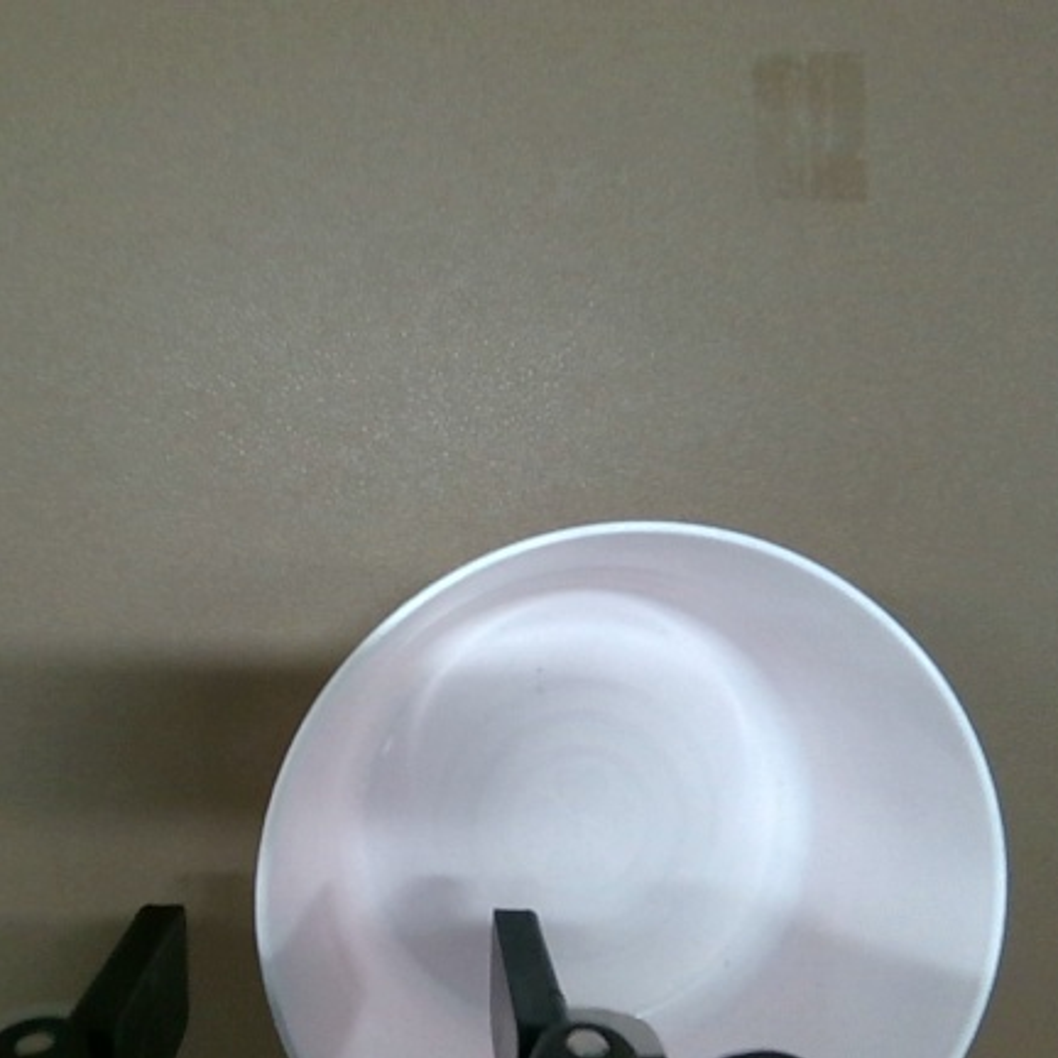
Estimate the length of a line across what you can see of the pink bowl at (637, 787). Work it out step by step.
Actual size ≈ 12.1 cm
Edges: (257, 872), (997, 811)
Size in pixels = sqrt((997 - 257)^2 + (872 - 811)^2) = 743 px
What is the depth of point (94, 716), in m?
0.186
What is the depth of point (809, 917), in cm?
18.6
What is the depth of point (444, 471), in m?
0.188
